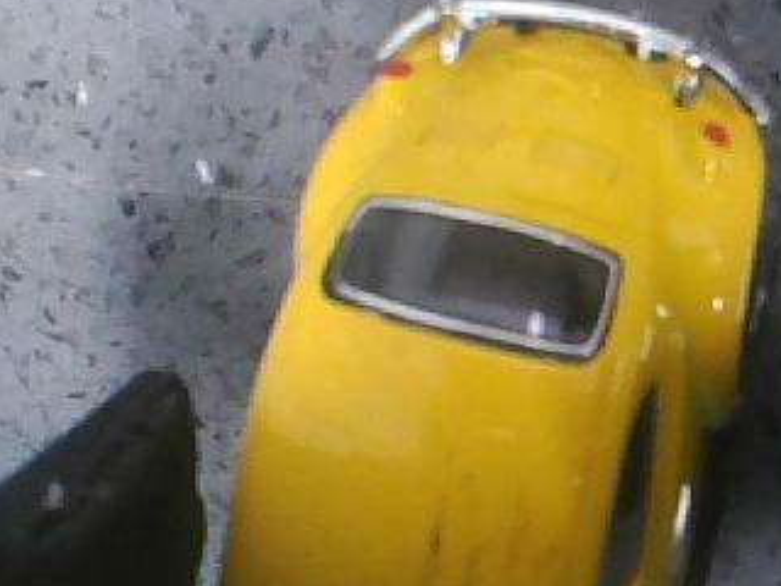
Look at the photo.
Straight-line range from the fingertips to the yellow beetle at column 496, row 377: 28 mm.
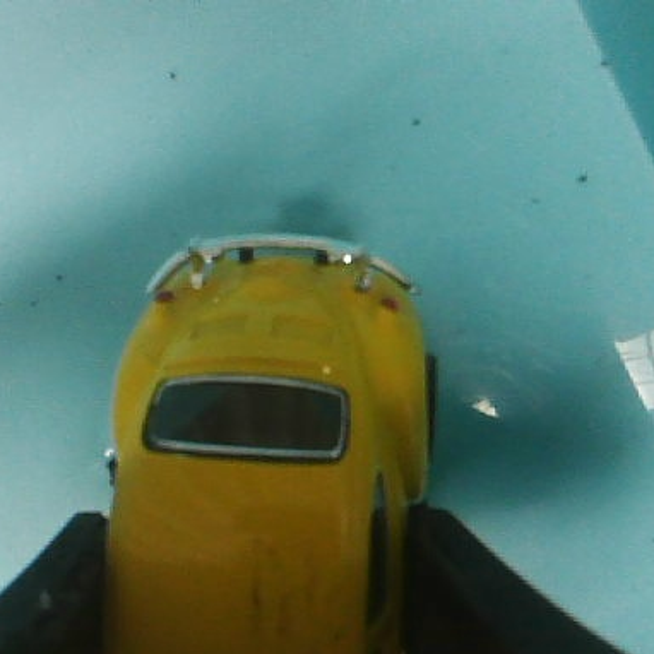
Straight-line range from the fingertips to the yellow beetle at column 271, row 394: 32 mm.
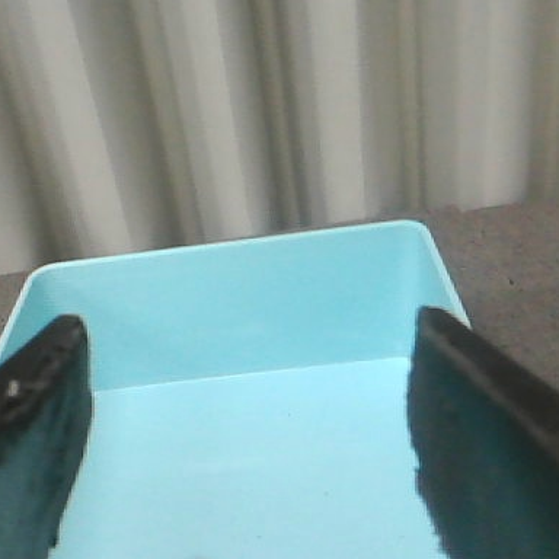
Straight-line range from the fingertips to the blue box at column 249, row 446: 333 mm.
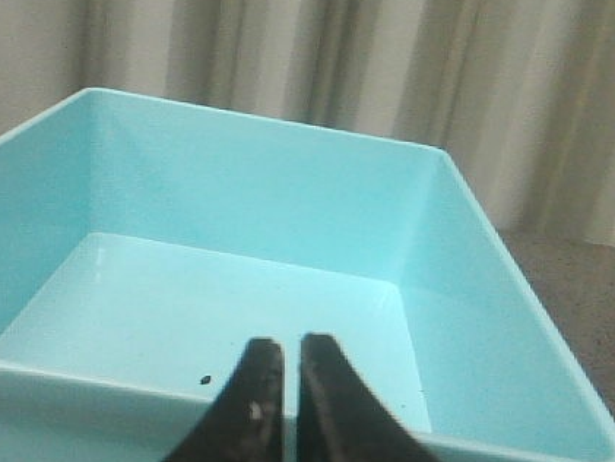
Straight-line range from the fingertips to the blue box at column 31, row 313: 305 mm.
